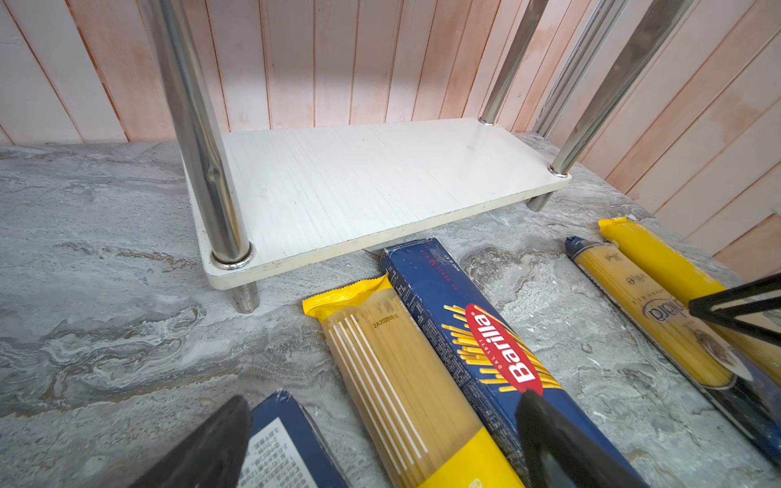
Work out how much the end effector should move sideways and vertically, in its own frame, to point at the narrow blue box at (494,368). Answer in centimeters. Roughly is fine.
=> right: 9 cm and down: 9 cm
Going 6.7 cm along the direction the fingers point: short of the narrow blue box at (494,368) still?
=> yes
